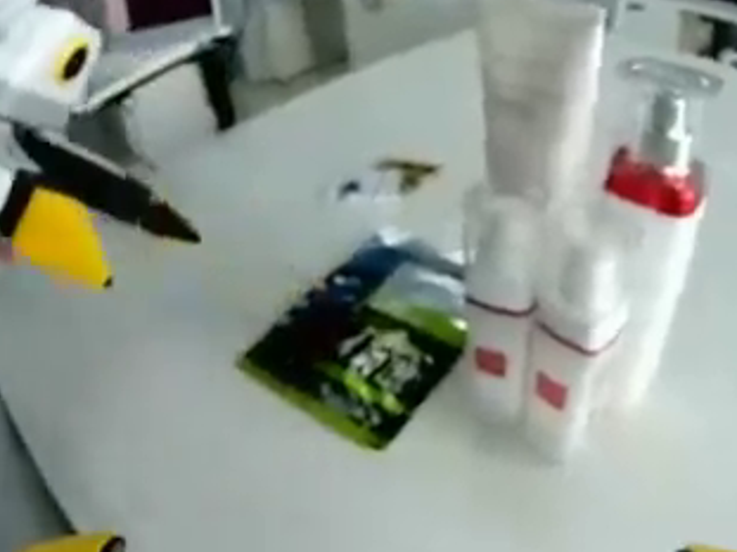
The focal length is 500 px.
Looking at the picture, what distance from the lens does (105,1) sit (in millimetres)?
738

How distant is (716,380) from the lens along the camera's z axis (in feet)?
0.74

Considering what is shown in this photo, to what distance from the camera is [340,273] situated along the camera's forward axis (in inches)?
13.53

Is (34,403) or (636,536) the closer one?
(636,536)

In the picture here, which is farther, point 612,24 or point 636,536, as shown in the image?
point 612,24

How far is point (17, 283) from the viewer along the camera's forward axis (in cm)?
44.1

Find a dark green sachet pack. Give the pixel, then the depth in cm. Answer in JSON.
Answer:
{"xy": [359, 347], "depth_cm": 28.5}

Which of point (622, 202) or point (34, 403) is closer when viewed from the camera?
point (622, 202)

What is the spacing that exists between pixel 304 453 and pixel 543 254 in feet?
0.49

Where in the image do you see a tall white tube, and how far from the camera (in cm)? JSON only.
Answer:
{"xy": [539, 105], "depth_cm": 17.1}

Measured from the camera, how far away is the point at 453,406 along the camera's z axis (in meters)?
0.24

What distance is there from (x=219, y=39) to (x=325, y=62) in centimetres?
298.1

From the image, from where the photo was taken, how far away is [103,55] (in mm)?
723

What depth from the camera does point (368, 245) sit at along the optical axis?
14.58 inches

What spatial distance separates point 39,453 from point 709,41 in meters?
2.68

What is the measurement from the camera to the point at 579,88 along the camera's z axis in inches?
6.18

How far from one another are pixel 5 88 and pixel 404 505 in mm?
281

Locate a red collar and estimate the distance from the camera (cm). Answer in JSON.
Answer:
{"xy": [655, 185], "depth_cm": 15.5}

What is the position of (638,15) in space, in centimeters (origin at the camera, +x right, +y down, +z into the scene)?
(117.1, -118.7, 177.6)

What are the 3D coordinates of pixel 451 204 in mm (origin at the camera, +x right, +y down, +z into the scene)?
(68, -59, 406)
